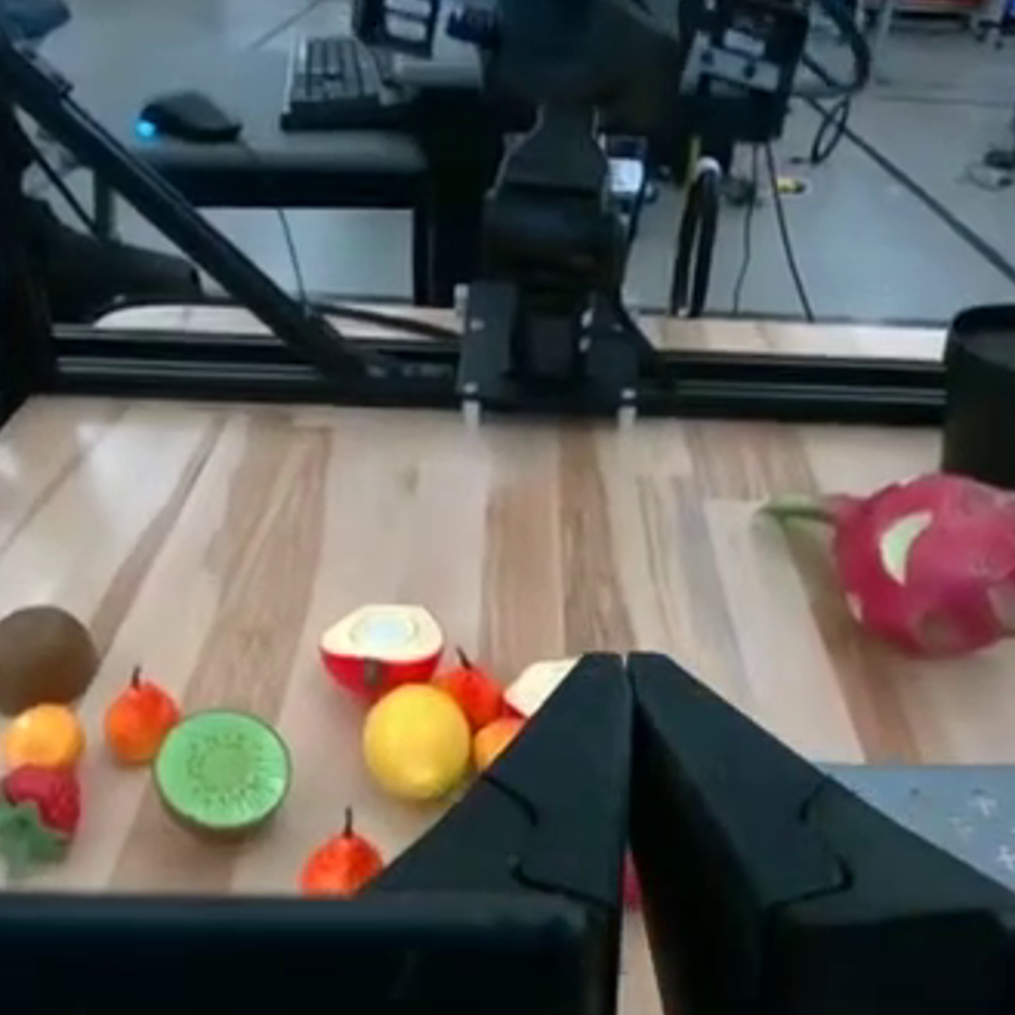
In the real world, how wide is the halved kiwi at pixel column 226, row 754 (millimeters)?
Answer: 50 mm
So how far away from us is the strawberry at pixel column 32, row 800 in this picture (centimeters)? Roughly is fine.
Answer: 37 cm
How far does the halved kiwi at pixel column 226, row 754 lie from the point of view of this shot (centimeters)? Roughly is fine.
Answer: 39 cm
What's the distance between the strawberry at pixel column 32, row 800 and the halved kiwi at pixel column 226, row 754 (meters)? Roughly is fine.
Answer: 0.07 m
